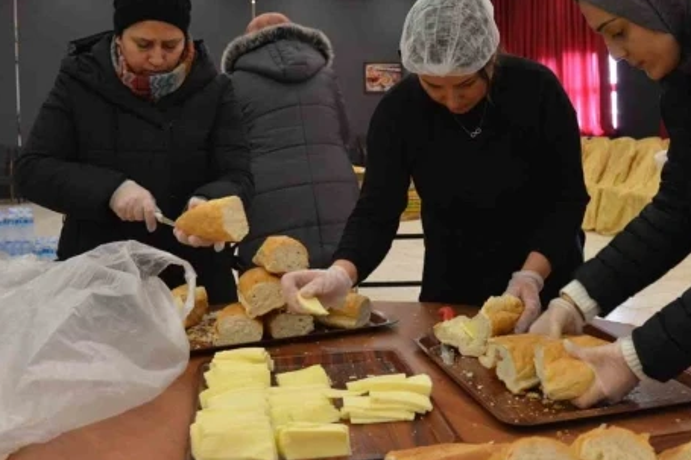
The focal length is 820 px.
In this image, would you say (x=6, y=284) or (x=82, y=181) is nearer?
(x=6, y=284)

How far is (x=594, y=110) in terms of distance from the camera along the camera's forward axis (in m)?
11.6

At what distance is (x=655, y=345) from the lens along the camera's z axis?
136 centimetres

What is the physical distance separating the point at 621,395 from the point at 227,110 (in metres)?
1.58

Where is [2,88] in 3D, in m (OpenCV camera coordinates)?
(-5.38, -2.23, 13.06)

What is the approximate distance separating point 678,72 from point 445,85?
2.51 feet

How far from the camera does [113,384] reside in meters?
1.56

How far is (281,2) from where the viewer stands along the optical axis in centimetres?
1417

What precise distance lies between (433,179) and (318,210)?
1256 millimetres

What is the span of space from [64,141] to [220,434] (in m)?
1.45

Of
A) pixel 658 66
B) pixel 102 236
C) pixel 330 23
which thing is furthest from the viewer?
pixel 330 23

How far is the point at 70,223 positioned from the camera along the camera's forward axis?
8.22 feet

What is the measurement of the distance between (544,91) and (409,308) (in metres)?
0.71

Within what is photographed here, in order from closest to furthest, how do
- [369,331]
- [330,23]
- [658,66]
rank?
[658,66]
[369,331]
[330,23]

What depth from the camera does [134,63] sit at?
241cm

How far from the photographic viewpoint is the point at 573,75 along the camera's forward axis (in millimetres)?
11781

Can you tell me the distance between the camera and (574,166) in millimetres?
2272

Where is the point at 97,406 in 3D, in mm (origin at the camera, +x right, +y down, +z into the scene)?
(-449, 319, 1532)

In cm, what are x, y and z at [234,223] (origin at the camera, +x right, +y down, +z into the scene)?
(-28, -2, 211)

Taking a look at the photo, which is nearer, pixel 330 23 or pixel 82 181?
pixel 82 181

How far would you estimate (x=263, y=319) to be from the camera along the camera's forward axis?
204cm

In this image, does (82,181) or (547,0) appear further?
(547,0)

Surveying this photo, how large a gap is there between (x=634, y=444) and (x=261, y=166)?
266 cm
